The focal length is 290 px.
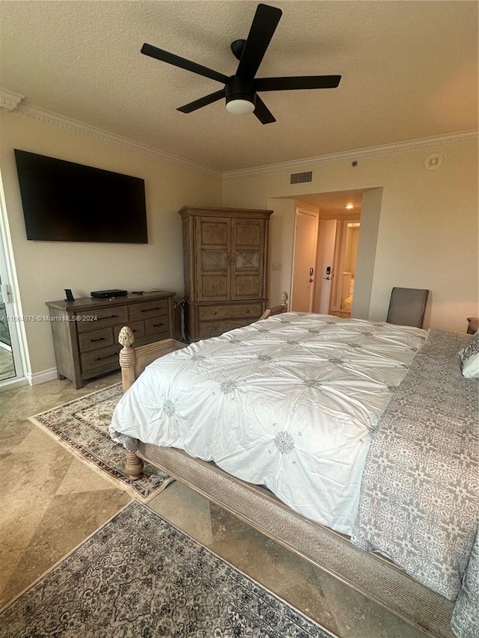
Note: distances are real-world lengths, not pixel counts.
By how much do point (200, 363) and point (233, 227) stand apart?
296 cm

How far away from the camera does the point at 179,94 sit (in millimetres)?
2467

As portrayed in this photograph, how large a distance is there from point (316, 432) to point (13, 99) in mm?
3540

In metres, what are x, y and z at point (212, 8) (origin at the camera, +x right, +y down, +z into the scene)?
(-0.15, -1.73, 1.60)

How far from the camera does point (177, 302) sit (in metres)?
4.40

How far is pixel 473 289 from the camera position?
3.30 m

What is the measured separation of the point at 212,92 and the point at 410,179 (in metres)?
2.53

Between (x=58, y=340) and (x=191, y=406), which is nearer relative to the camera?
(x=191, y=406)

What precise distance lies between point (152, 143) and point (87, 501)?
3.80 meters

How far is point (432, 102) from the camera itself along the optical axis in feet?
8.25

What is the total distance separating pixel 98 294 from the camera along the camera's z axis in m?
3.23

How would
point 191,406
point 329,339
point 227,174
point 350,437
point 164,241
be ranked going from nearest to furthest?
point 350,437 < point 191,406 < point 329,339 < point 164,241 < point 227,174

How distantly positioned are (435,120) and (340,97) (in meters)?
1.15

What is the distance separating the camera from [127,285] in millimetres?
3771

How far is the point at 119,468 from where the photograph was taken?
1929mm

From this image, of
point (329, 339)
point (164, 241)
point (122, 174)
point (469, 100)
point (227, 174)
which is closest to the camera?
point (329, 339)

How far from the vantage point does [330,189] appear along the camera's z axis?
13.2ft

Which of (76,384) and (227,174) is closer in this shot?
(76,384)

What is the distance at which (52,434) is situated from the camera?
2.27 metres

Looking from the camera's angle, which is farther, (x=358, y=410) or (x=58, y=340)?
(x=58, y=340)

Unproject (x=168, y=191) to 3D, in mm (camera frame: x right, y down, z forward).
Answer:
(-1024, -1823, 4121)

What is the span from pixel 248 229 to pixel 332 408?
3.48 meters

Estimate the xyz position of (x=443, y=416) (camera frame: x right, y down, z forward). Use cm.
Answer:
(77, 37, 108)
